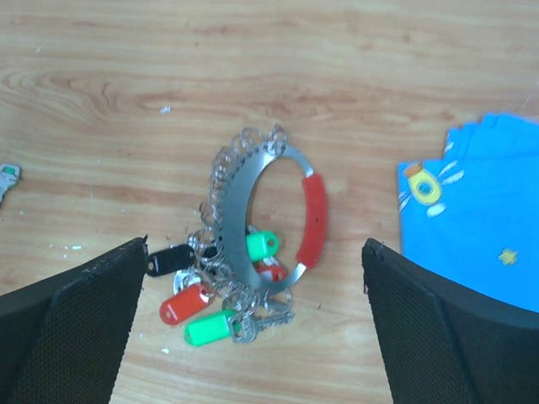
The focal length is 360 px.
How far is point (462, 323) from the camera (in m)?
0.073
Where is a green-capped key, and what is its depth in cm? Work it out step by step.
Position in the image: (262, 241)
Edge pixels: (247, 249), (278, 241)
Apparent size = √((278 − 247)² + (249 − 241)²) = 32 px
Real size ≈ 2.6 cm
Depth = focal length × real size ÷ apparent size = 360 × 2.6 ÷ 32 = 29.2 cm
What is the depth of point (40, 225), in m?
0.341
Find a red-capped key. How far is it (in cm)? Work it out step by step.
Position in the image: (188, 302)
Edge pixels: (162, 318), (208, 290)
Apparent size = √((208 − 162)² + (318 − 290)²) = 54 px
Real size ≈ 4.7 cm
Depth = focal length × real size ÷ apparent size = 360 × 4.7 ÷ 54 = 31.3 cm
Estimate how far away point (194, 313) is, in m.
0.303
